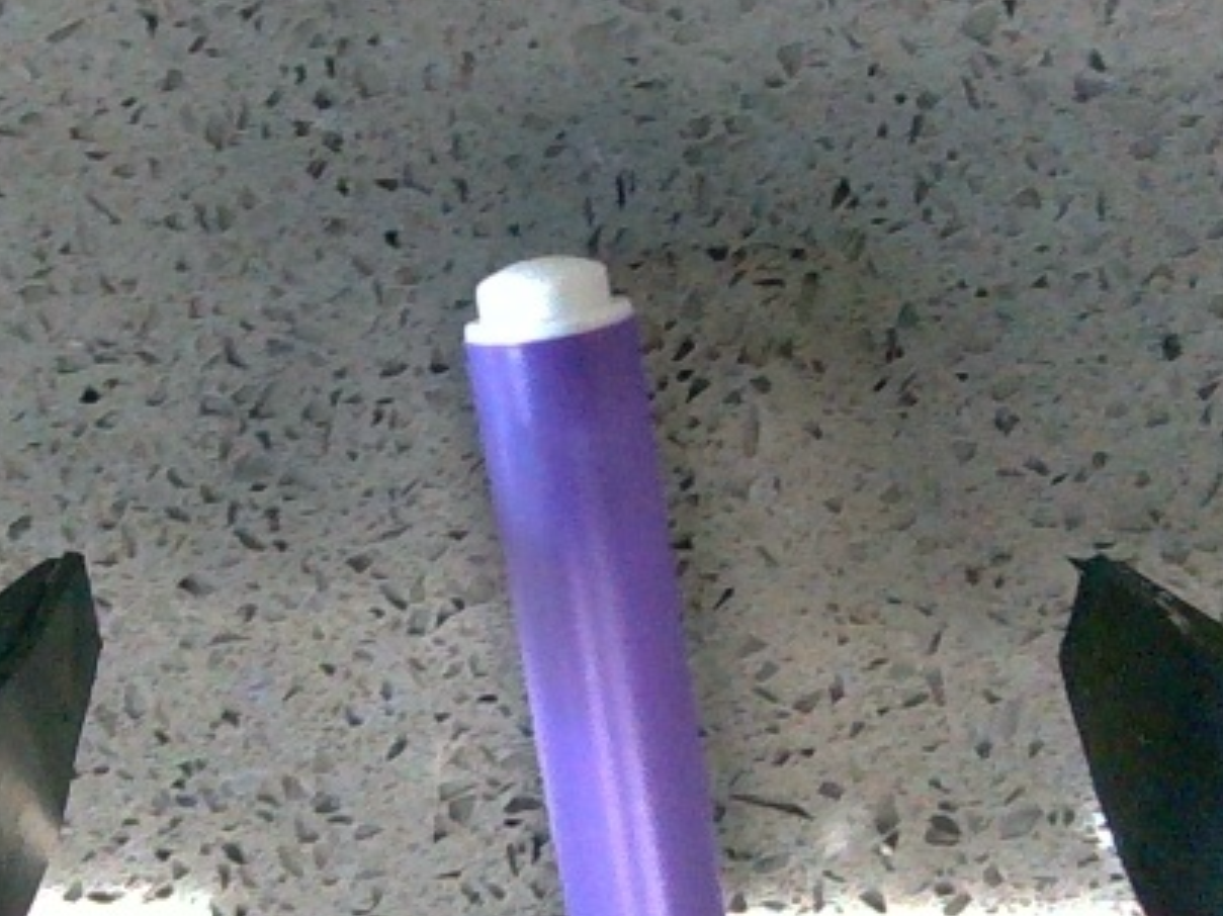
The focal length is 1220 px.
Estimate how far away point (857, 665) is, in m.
0.118
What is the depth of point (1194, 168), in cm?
11.2
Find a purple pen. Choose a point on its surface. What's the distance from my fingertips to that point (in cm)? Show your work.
Where the fingertips would meet: pixel (566, 605), depth ≈ 10.2 cm
Purple pen: pixel (553, 341), depth ≈ 10.3 cm
Forward = object depth - fingertip depth = 10.3 - 10.2 = 0.1 cm
Right of the fingertips ≈ -0.1 cm
Down from the fingertips ≈ -2.2 cm
Total distance = √(forward² + right² + down²) = √(0.1² + (-0.1)² + (-2.2)²) = 2.2 cm
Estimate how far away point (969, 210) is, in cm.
11.3
